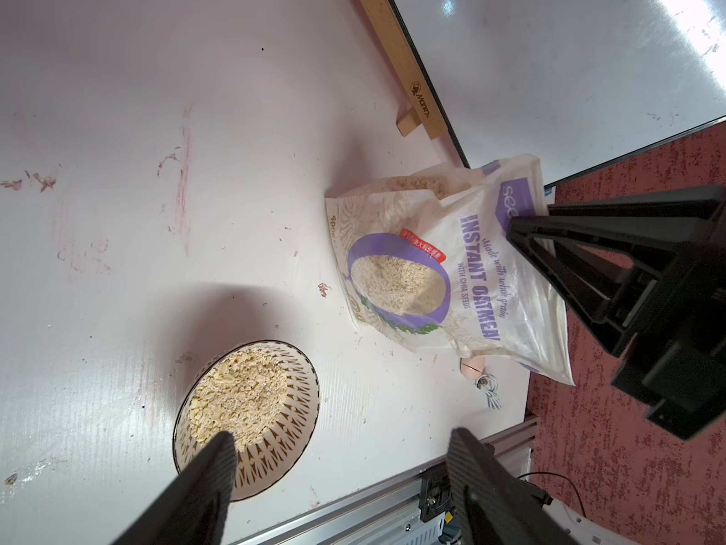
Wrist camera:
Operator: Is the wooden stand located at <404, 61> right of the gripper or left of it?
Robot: For the wooden stand located at <404, 61>, it's right.
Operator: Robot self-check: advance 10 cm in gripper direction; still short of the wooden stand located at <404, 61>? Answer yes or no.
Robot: yes
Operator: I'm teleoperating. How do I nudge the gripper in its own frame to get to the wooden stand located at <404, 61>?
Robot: The gripper should go 6.3 cm right, 12.5 cm up and 29.8 cm forward.
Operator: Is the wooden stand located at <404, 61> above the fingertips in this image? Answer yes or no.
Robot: Yes.
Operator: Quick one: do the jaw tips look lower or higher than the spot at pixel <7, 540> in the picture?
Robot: In the picture, the jaw tips appear higher than the spot at pixel <7, 540>.
